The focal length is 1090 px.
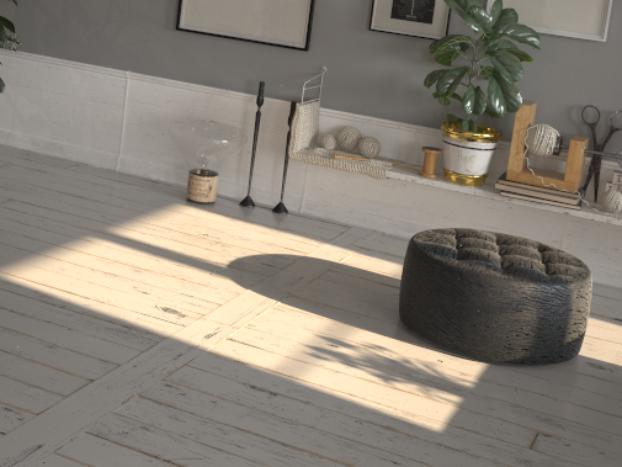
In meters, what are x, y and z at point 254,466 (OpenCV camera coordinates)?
(-0.16, 0.65, 3.21)

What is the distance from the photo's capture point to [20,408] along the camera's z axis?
10.9 ft

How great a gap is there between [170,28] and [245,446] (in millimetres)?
3383

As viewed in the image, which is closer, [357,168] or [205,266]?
[205,266]

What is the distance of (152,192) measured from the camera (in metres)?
6.01

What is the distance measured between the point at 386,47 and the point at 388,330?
184 cm

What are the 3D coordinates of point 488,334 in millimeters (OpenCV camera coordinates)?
(649, 362, 4201)

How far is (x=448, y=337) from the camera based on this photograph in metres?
4.26

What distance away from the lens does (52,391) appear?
3.47 meters

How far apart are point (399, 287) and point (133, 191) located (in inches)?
68.7

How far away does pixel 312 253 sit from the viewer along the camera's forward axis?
5319 mm

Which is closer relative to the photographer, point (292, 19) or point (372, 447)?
point (372, 447)

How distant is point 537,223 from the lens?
5607mm

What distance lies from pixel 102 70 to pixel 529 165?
2.51m

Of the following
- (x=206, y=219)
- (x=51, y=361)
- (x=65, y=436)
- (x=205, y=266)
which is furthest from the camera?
(x=206, y=219)

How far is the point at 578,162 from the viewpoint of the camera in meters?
5.21

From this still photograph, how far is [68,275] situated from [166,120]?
1932 millimetres

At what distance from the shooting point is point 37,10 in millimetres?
6431

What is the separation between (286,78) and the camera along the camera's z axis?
593cm

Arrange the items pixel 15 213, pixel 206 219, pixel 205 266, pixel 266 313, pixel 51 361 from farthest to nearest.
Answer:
pixel 206 219 > pixel 15 213 > pixel 205 266 > pixel 266 313 > pixel 51 361

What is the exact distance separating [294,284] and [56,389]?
156cm

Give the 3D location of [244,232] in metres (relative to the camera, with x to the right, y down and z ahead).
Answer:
(-0.33, -0.01, 5.51)

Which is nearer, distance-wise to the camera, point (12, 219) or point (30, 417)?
point (30, 417)
